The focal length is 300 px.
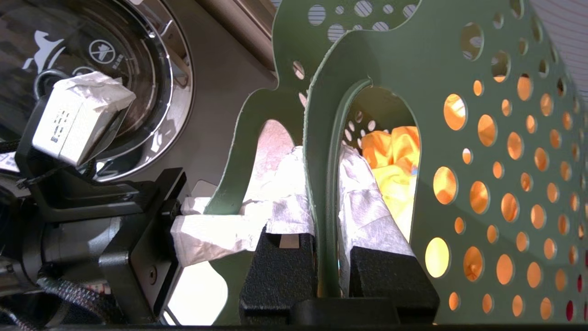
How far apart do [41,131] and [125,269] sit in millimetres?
86

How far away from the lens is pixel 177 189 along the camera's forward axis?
8.37 inches

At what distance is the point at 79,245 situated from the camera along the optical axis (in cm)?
17.6

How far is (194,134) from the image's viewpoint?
95.0 centimetres

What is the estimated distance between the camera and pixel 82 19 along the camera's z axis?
63.4cm

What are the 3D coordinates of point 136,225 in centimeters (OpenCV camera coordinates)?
(-9.2, 3.4, 17.1)

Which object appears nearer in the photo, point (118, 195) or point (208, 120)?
point (118, 195)

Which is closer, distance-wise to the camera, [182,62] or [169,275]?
[169,275]

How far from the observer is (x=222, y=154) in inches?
40.75

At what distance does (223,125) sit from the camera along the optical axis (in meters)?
0.994

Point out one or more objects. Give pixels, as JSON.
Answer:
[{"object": "chrome-rimmed door", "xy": [151, 92]}]

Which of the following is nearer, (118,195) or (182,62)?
(118,195)

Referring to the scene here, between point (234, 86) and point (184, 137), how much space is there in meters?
0.231

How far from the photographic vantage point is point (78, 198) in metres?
0.181

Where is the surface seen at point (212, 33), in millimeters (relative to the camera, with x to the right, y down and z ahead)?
(-238, -380, 844)

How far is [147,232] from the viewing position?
0.556ft

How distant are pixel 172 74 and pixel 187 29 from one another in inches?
5.06

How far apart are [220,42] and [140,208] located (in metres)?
0.801
